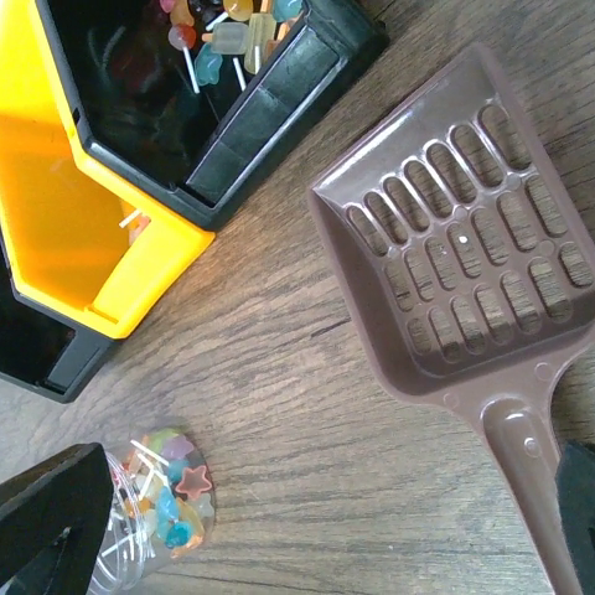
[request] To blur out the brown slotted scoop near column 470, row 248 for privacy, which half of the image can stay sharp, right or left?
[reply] left
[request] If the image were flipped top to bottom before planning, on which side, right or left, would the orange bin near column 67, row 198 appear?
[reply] left
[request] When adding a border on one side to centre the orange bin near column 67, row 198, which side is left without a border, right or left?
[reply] right
